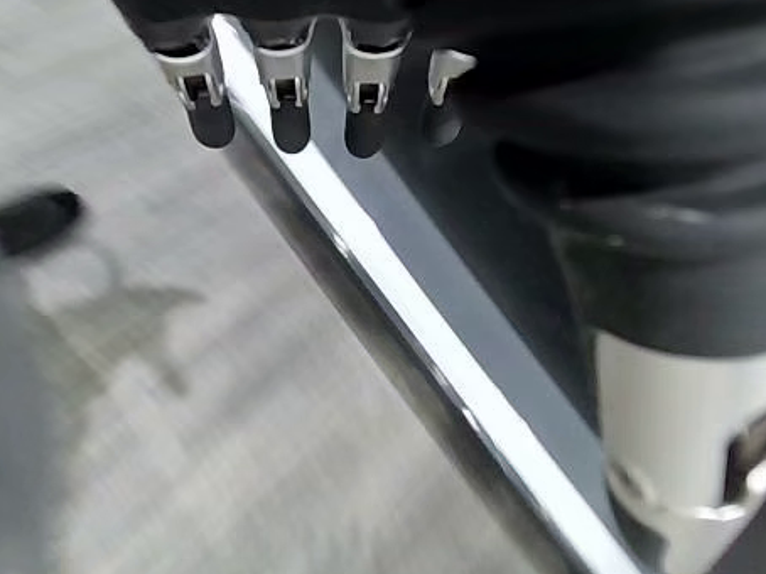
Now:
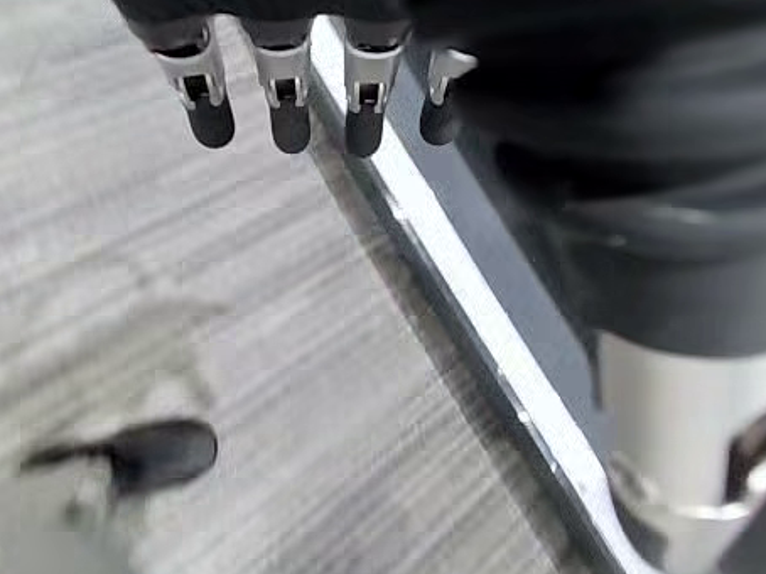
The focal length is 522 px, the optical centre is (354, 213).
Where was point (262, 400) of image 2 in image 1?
[281, 531]
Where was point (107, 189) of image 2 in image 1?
[96, 322]
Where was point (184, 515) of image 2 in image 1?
out of view
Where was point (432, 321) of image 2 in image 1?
[446, 413]
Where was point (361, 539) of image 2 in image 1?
out of view
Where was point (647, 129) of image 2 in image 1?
on the gripper
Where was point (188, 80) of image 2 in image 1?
on the gripper
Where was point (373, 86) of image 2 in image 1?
on the gripper
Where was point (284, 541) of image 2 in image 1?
out of view
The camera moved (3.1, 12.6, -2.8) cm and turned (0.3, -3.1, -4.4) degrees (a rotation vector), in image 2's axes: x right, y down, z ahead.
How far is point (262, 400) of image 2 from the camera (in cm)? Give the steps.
In image 1: (281, 531)
Lens distortion: small
Corrected for the turn = (281, 531) rotated by (-0.3, 3.1, 4.4) degrees = (285, 527)
Disparity in y = 527 - 400 = 127 px
Pixels from centre = 527 - 213 = 314 px
Depth = (focal length * move down - pixels from centre * move ahead) / disparity = (522 * 12.6 - 314 * (-2.8)) / 127 = (6577.2 - (-879.2)) / 127 = 7456.4 / 127 = 58.7 cm
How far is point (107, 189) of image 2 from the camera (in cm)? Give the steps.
In image 1: (96, 322)
Lens distortion: small
Corrected for the turn = (96, 322) rotated by (-0.3, 3.1, 4.4) degrees = (123, 304)
Disparity in y = 304 - 189 = 115 px
Pixels from centre = 304 - 213 = 91 px
Depth = (focal length * move down - pixels from centre * move ahead) / disparity = (522 * 12.6 - 91 * (-2.8)) / 115 = (6577.2 - (-254.8)) / 115 = 6832 / 115 = 59.4 cm
